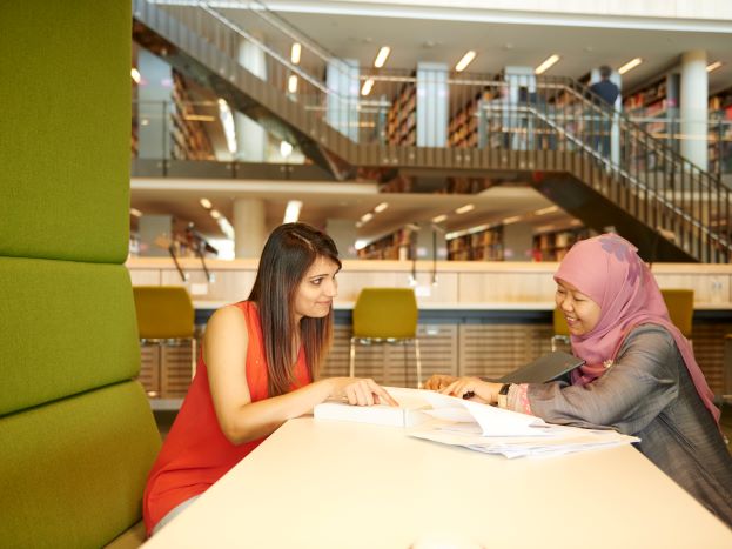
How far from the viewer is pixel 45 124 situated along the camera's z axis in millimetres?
1119

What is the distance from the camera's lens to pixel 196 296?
5.59 metres

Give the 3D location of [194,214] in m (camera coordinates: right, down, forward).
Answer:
(-3.77, -1.32, 14.64)

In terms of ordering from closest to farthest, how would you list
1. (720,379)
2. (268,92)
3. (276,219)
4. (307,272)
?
(307,272) < (720,379) < (268,92) < (276,219)

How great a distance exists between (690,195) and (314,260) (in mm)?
8555

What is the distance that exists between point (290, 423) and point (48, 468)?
41cm

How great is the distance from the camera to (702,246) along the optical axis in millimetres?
7896

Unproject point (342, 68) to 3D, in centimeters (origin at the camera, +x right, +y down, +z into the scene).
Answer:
(-37, -328, 1060)

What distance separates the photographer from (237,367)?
4.72 feet

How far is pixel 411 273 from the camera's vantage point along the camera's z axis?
18.8 ft

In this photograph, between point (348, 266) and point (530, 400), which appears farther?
point (348, 266)

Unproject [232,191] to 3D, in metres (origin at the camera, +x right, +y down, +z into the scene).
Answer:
(-2.20, -1.37, 10.92)

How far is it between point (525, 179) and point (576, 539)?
8.70 meters

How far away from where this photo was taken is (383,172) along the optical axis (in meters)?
9.00

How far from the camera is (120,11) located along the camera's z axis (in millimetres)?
1366

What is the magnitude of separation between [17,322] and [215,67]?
746 cm

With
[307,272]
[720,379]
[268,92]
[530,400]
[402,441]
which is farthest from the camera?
[268,92]

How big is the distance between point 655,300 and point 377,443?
34.7 inches

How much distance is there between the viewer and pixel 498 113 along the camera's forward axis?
9.13 m

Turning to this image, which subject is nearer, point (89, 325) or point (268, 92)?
point (89, 325)

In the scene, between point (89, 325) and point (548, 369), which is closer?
point (89, 325)

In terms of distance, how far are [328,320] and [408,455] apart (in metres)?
0.83

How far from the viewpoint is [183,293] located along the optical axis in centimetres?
450
